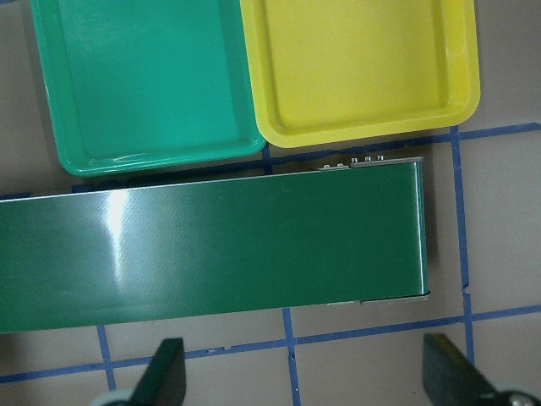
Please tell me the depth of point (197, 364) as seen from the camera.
52.9 centimeters from the camera.
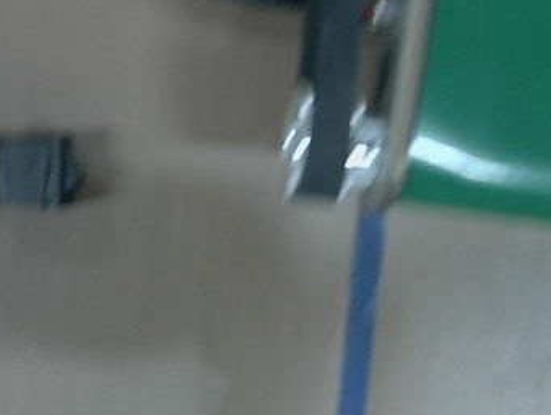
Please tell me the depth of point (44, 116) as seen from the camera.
23.5 centimeters from the camera.
